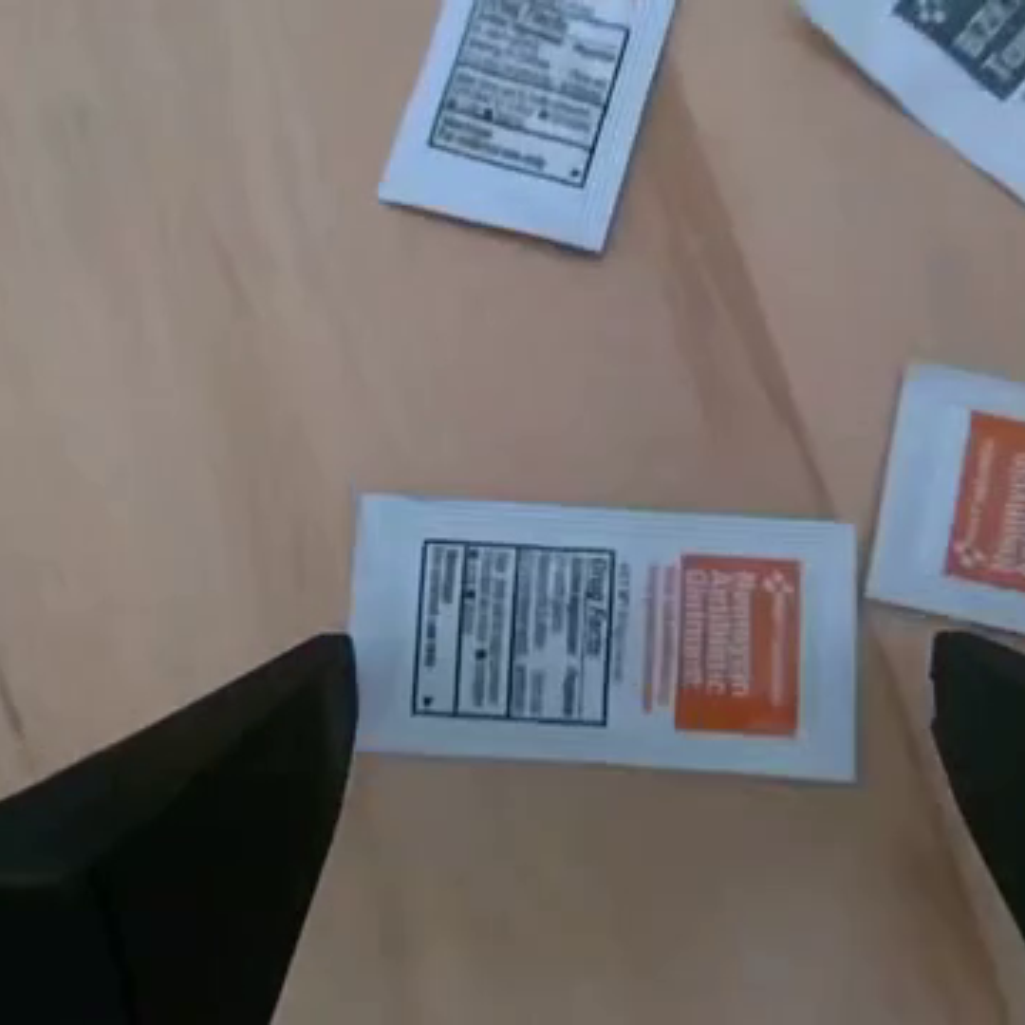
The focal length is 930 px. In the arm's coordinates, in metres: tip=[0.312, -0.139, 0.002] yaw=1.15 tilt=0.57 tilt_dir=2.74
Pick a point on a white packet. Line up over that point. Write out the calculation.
White packet: at (582, 636)
Going straight down, the gripper lands at: (651, 684)
Error right in the picture ≈ -0.008 m
Error up in the picture ≈ 0.006 m
Picture right, in the arm's axes = (cos(yaw), sin(yaw)) = (cos(1.15), sin(1.15)) = (0.408, 0.913)
Picture up, in the arm's axes = (-sin(yaw), cos(yaw)) = (-0.913, 0.408)
Move = error right * picture right + error up * picture up = -0.008 * (0.408, 0.913) + 0.006 * (-0.913, 0.408) = (-0.009, -0.005) m
Target = tip + move = (0.312, -0.139) + (-0.009, -0.005) = (0.303, -0.144) m
Length of the move = sqrt((-0.009)^2 + (-0.005)^2) = 0.010 m
Lined up already (within 0.02 m)? 0.010 < 0.02, so yes
